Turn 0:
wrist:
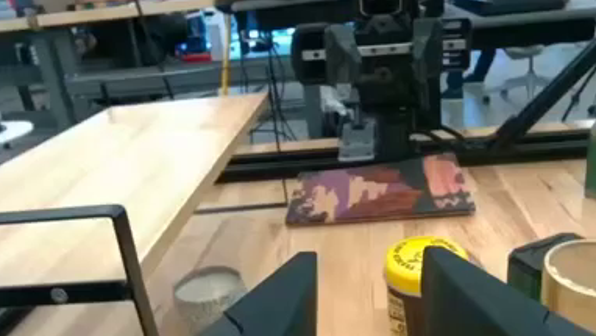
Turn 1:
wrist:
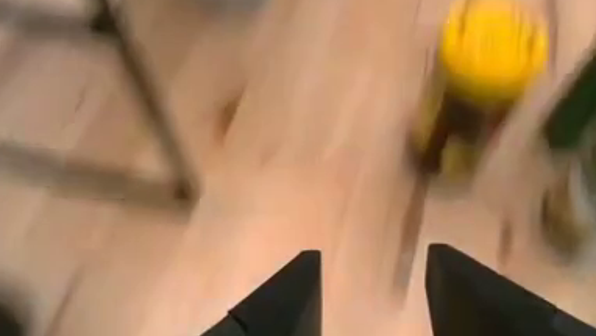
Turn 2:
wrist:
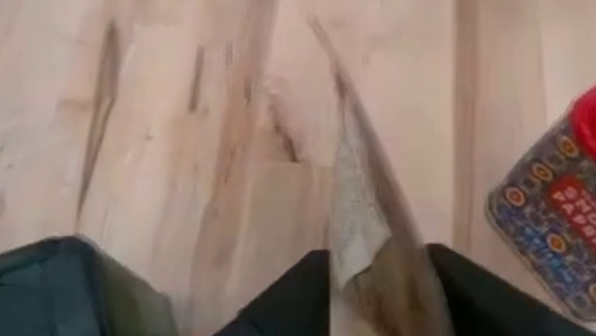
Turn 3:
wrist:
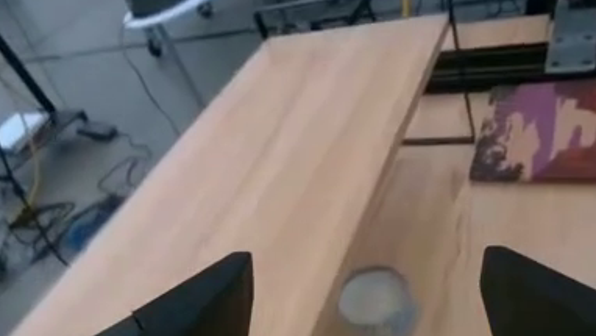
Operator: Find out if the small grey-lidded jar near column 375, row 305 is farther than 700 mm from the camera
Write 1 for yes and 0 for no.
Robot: 0
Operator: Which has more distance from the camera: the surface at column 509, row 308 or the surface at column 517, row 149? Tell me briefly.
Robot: The surface at column 517, row 149 is deeper.
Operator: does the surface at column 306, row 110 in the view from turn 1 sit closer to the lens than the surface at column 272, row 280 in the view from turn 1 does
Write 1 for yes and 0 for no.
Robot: 0
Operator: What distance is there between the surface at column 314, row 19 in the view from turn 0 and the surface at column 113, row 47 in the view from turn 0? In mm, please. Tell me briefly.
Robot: approx 2239 mm
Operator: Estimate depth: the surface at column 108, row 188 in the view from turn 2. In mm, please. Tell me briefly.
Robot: Around 212 mm.
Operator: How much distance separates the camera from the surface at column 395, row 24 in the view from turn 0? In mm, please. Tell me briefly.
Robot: About 536 mm.
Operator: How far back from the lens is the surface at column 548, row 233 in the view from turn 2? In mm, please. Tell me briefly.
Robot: Looks like 179 mm.
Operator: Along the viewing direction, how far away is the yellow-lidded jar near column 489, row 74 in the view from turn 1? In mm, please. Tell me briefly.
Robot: Maybe 214 mm.
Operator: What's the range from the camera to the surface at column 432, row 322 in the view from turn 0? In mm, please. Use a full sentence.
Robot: The camera is 98 mm from the surface at column 432, row 322 in the view from turn 0.
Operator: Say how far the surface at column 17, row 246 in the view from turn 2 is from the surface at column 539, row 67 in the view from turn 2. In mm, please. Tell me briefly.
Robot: I get 241 mm.
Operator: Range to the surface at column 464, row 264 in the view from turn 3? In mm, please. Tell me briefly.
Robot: Somewhere near 411 mm.
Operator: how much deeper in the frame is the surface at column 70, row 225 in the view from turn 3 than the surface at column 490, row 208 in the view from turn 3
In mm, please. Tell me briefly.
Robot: Something like 1710 mm.
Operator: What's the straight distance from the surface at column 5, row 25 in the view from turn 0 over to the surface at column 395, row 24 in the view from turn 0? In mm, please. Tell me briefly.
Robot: It's about 2480 mm.
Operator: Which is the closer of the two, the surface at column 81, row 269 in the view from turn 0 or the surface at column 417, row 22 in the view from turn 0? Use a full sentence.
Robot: The surface at column 81, row 269 in the view from turn 0 is nearer the lens.
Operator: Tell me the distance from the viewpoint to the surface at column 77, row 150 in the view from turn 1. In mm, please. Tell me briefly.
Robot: Looks like 318 mm.
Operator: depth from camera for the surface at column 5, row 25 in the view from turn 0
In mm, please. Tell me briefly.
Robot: Maybe 2465 mm.
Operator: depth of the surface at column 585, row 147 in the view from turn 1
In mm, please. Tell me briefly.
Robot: It's 242 mm away.
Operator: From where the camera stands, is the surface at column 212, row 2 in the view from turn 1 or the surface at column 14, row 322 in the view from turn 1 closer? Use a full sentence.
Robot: The surface at column 14, row 322 in the view from turn 1 is closer.
